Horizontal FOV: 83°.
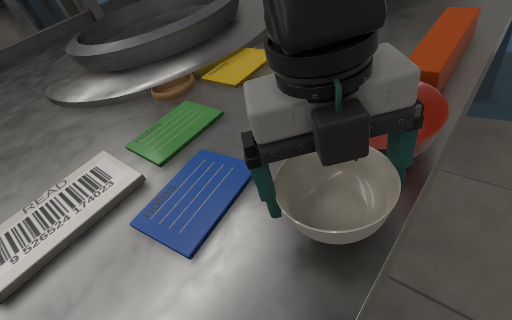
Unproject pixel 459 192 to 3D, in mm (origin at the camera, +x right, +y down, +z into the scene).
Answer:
(871, 139, 1241)

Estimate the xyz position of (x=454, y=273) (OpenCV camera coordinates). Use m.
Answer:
(0.698, 0.399, 1.021)

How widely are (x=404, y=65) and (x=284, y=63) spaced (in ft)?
0.26

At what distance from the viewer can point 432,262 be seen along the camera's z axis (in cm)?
106.4

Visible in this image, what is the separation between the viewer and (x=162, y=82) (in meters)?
0.64

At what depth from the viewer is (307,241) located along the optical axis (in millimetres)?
302

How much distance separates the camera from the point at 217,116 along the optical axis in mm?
511

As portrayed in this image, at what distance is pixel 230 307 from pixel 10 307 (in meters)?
0.27

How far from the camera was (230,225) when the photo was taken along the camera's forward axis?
34.1cm

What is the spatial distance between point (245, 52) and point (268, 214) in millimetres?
470

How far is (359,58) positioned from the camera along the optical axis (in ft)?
0.52

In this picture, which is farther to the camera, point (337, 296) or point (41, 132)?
point (41, 132)

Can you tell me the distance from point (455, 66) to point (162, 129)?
49.5 centimetres

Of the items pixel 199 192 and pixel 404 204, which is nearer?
pixel 404 204

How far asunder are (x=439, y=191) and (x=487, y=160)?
0.962 ft

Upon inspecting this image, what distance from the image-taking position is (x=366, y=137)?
181mm

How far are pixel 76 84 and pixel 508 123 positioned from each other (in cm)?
186.1

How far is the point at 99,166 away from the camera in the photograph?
1.546 feet

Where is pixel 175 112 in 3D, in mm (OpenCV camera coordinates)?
(-154, -91, 554)

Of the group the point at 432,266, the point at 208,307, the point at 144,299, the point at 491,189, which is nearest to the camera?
the point at 208,307

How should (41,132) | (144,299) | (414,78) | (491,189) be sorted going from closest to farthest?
(414,78) → (144,299) → (41,132) → (491,189)

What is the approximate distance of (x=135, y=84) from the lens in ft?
2.13

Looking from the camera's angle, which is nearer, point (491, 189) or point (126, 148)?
point (126, 148)
